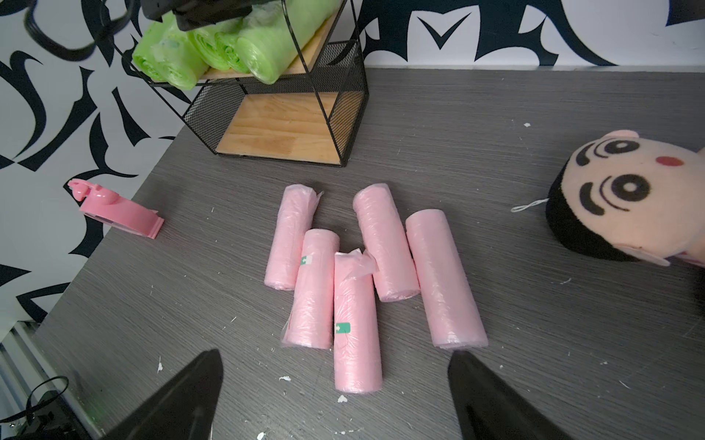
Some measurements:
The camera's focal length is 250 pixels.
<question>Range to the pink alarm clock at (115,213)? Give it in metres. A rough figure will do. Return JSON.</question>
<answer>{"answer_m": 0.41}</answer>
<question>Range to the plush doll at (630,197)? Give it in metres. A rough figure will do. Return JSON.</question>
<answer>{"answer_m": 0.20}</answer>
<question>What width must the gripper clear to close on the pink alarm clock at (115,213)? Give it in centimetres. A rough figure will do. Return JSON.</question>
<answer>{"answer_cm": 5}</answer>
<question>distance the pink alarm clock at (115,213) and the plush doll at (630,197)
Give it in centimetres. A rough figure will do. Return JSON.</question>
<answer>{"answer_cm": 64}</answer>
